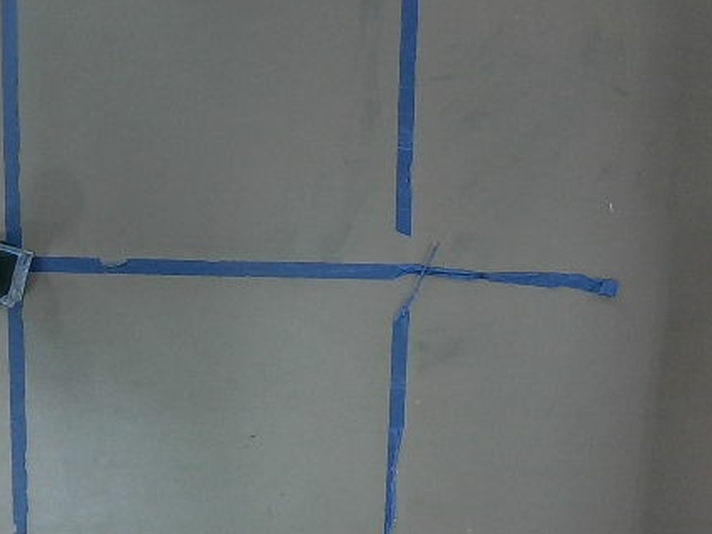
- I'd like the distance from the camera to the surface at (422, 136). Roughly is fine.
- approximately 0.47 m
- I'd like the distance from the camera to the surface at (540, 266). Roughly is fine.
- approximately 0.48 m
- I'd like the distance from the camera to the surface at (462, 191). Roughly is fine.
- approximately 0.48 m
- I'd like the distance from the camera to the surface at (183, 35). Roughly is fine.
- approximately 0.47 m
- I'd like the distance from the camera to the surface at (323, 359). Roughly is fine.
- approximately 0.49 m
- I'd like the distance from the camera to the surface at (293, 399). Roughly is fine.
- approximately 0.49 m
